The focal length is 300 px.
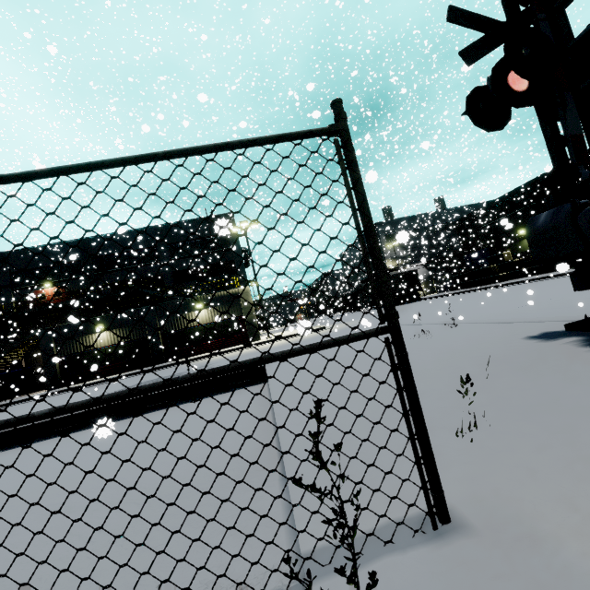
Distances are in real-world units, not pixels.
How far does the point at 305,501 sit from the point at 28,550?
217cm

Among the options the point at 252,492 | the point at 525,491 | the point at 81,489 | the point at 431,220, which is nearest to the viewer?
the point at 525,491

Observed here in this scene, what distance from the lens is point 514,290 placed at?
58.5 feet

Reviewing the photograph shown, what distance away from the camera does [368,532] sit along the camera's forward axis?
1397 mm

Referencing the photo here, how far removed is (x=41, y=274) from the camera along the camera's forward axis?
31594 mm

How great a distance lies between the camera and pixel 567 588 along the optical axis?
0.96 metres

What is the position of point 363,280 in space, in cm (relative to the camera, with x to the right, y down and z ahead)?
(1452, -302, 6238)

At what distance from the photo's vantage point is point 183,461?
3.98 m

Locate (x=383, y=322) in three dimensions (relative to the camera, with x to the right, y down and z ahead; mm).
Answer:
(418, 128, 1388)

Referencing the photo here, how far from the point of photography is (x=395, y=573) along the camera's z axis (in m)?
1.15

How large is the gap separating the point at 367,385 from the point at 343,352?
344cm

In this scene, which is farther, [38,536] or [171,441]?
[171,441]

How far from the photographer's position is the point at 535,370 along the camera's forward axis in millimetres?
2994

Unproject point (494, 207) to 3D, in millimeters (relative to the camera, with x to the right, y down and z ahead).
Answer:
(27887, -12172, 41219)

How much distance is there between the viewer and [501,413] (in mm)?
2268

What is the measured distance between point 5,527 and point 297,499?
2.95 meters

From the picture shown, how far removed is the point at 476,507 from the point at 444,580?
1.47 feet

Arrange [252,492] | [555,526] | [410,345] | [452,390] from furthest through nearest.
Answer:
[410,345]
[452,390]
[252,492]
[555,526]

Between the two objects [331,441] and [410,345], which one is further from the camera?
[410,345]

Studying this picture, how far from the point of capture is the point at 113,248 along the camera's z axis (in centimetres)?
3269

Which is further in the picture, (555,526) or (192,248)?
(192,248)

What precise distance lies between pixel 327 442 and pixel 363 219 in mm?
1876

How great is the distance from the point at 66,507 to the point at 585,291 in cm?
1430
